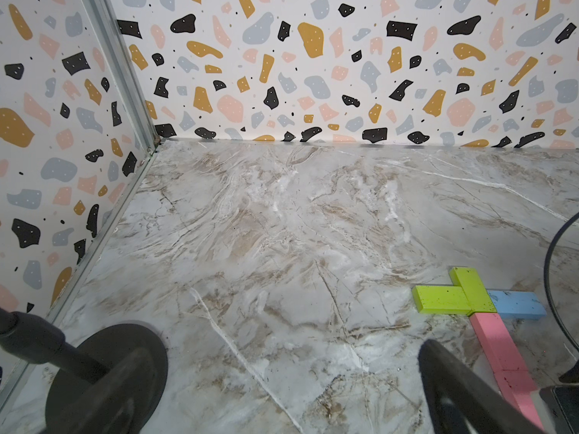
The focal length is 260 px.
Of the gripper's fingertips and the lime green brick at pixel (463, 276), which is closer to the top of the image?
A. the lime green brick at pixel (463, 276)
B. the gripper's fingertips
A
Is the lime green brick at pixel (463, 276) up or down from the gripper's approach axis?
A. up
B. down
B
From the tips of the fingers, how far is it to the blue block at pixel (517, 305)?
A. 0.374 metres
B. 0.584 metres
A
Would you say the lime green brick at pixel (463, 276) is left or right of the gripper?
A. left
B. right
B
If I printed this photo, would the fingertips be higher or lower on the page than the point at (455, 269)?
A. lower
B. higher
A
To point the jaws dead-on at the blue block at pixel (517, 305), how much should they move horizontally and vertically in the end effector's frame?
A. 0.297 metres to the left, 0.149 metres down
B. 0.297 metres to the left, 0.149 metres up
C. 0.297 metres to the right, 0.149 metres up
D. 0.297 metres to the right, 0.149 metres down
D
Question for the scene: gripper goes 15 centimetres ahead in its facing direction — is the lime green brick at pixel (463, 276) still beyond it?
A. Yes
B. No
A
